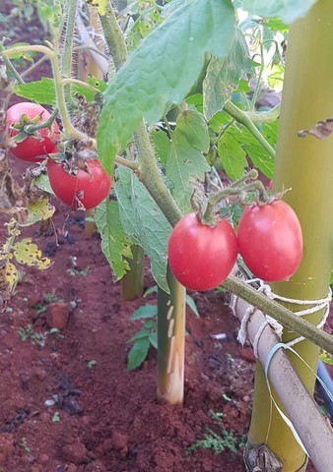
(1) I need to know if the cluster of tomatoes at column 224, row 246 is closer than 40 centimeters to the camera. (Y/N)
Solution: N.
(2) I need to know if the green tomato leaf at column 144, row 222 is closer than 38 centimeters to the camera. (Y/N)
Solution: N.
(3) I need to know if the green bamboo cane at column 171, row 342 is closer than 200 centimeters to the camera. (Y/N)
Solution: Y.
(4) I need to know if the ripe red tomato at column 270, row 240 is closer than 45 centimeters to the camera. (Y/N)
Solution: N.
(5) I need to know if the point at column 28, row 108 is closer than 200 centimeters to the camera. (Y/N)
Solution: Y.
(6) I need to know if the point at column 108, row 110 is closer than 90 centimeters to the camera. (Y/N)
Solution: Y.
